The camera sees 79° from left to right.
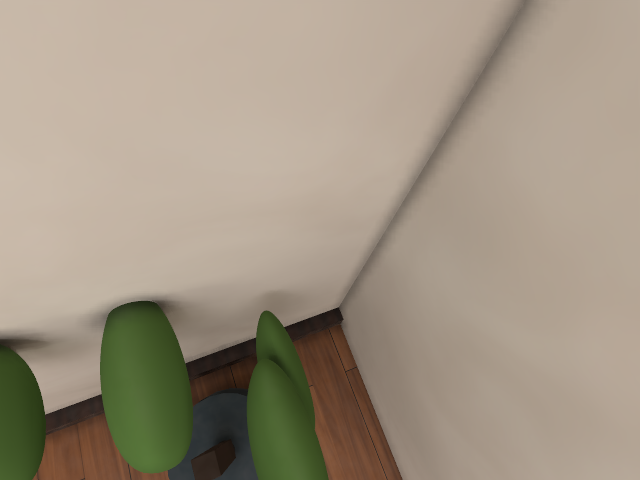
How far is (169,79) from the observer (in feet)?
0.95

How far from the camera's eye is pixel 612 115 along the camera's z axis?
315mm

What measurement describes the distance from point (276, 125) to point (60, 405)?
4.121ft

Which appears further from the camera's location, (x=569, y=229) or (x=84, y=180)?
(x=569, y=229)

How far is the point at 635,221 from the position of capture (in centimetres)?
32.3

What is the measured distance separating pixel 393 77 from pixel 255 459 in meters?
0.63

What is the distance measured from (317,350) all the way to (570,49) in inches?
50.90

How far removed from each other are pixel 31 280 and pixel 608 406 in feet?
2.20

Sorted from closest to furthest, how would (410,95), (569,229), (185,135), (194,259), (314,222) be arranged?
(185,135)
(569,229)
(410,95)
(194,259)
(314,222)

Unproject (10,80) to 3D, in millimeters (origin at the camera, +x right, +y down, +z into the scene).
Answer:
(-198, -102, 248)

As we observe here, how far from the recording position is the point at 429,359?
80.7 cm

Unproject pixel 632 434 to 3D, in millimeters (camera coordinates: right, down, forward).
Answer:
(314, 195, 389)

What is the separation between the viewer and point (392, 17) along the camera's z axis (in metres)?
0.32

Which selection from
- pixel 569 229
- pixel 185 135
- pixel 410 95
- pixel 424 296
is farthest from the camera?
pixel 424 296

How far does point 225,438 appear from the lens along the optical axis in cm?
111.2

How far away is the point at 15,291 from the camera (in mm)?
483

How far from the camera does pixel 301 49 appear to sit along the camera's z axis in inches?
12.27

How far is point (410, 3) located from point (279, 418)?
610mm

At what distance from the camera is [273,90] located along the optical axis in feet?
1.12

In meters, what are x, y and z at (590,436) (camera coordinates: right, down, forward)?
(0.310, 0.225, 0.444)

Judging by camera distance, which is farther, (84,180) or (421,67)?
(421,67)

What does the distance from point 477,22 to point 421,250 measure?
403 mm

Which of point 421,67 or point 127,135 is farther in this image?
point 421,67
